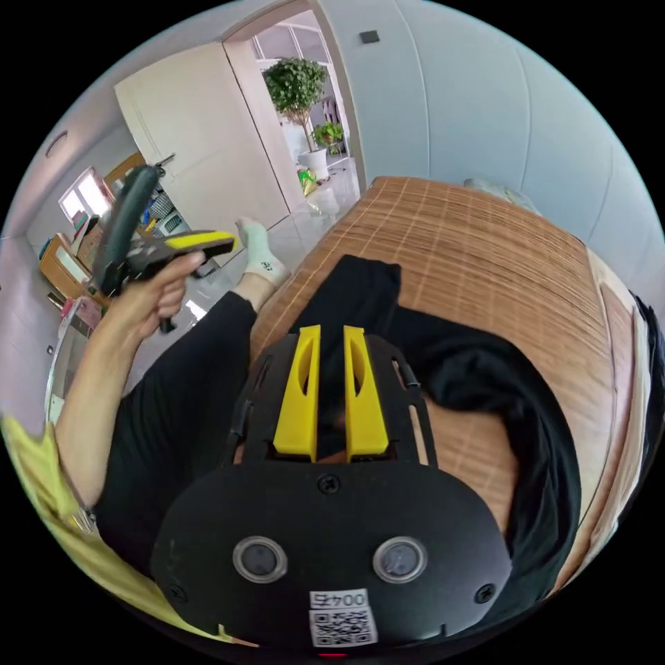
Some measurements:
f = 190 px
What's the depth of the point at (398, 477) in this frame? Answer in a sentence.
The camera is 4.6 centimetres from the point at (398, 477).
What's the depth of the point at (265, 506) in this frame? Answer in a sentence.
The camera is 3.9 centimetres from the point at (265, 506).
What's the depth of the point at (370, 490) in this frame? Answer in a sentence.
The camera is 4.3 centimetres from the point at (370, 490).
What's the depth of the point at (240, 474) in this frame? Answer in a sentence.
The camera is 4.6 centimetres from the point at (240, 474).
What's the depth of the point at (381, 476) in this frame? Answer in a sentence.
The camera is 4.6 centimetres from the point at (381, 476).
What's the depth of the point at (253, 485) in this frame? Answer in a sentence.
The camera is 4.3 centimetres from the point at (253, 485).
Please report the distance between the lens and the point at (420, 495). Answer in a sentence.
I'd say 4.1 centimetres.
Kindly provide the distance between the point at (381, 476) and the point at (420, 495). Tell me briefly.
About 1.3 centimetres.
